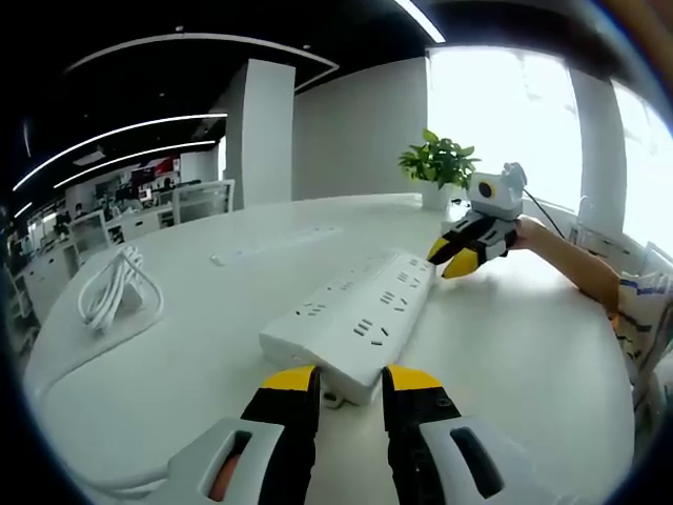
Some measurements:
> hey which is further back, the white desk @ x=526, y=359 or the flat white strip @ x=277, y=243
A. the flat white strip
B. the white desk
A.
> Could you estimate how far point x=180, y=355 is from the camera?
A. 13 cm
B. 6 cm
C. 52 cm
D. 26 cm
A.
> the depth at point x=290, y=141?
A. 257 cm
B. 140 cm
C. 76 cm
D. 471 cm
A.
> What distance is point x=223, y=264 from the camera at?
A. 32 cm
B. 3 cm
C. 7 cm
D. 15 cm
A.
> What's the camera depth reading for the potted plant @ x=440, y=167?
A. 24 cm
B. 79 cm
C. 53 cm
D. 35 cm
B.
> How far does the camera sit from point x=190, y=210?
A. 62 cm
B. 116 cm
B.
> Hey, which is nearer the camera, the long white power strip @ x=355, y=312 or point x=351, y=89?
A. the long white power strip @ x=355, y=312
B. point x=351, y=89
A.
